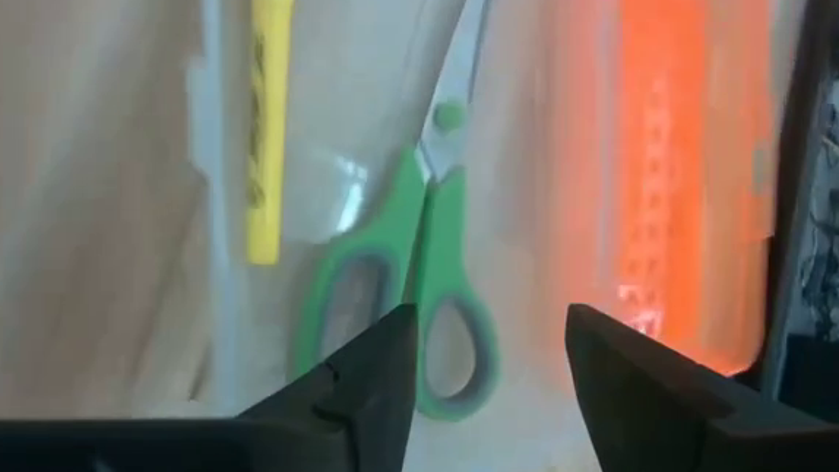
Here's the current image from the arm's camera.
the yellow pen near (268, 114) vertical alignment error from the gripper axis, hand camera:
up: 4.2 cm
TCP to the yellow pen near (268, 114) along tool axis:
4.9 cm
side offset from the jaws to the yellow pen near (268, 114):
left: 6.4 cm
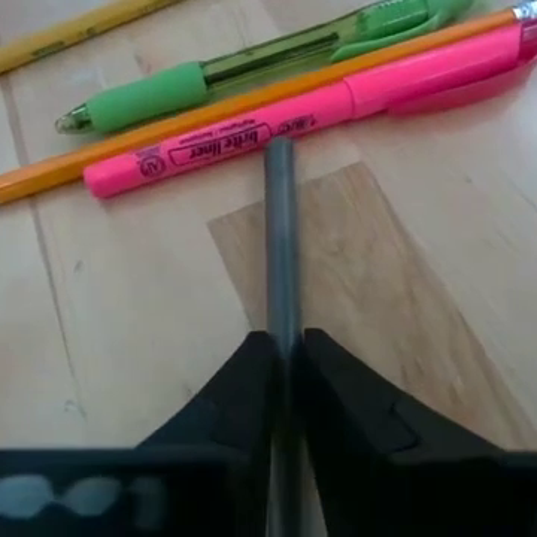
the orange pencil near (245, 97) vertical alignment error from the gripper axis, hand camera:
up: 5.5 cm
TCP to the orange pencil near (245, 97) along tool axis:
1.6 cm
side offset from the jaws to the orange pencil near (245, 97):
left: 1.1 cm
